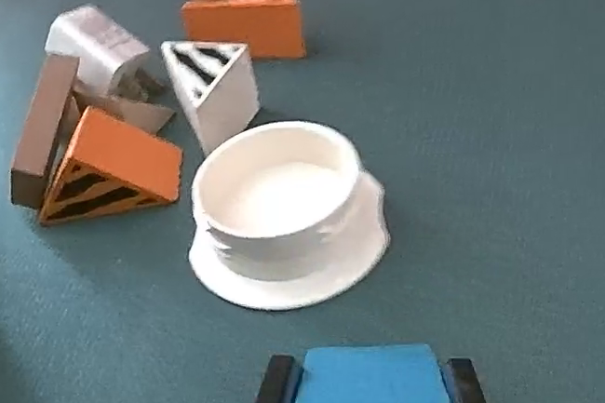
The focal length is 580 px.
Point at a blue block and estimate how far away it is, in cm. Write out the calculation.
Location: (370, 398)
Edge pixels: (293, 401), (451, 399)
Apparent span = √((451 − 293)² + (401 − 399)²) = 158 px
Real span ≈ 3.0 cm
Depth = focal length × real span / apparent span = 580 × 3.0 / 158 = 11.0 cm
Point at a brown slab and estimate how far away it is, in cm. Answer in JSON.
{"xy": [45, 133], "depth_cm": 19.3}
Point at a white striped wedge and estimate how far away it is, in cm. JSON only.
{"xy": [212, 82], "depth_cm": 19.6}
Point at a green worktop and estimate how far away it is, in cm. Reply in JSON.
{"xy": [552, 170], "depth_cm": 19.4}
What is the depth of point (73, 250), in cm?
18.8
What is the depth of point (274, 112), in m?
0.229
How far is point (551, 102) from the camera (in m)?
0.221
